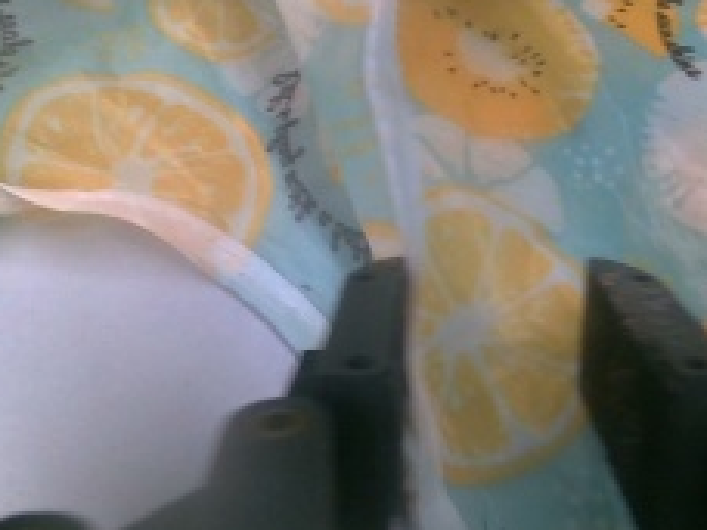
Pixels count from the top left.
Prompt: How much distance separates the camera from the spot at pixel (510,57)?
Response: 128 millimetres

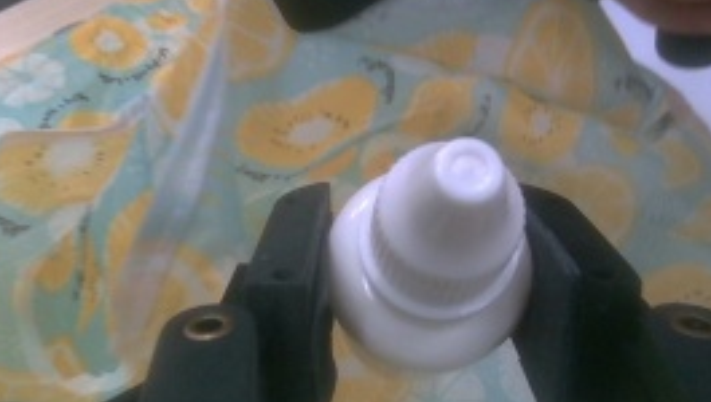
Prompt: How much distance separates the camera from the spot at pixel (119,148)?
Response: 312 millimetres

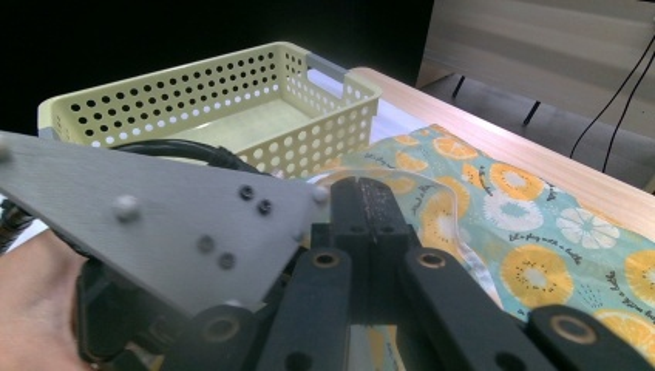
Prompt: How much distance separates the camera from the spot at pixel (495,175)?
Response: 317 millimetres

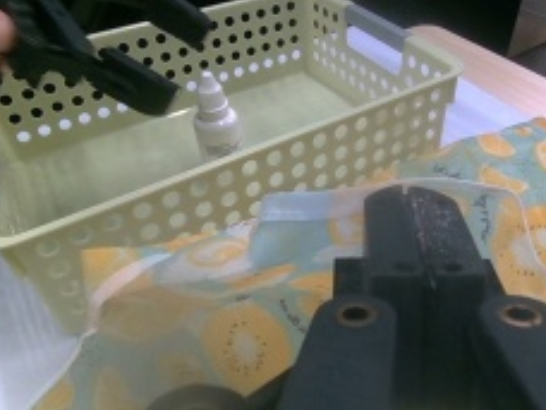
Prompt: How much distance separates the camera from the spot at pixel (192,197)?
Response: 283 millimetres

